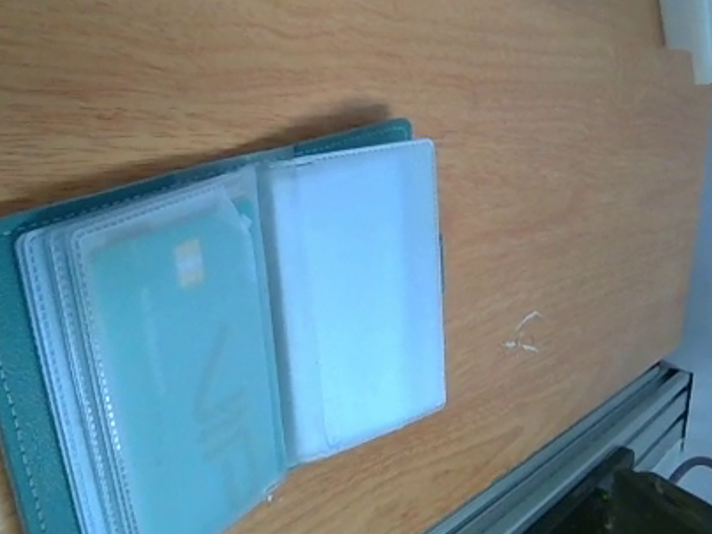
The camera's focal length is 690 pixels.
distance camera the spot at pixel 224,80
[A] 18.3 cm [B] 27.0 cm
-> A
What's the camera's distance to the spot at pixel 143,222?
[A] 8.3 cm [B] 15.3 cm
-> B
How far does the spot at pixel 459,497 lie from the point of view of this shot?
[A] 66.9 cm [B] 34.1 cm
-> B
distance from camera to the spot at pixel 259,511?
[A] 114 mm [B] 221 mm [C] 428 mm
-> B
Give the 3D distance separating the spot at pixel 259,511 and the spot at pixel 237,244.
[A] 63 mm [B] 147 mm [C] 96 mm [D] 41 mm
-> C
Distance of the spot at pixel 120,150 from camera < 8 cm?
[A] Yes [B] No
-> B
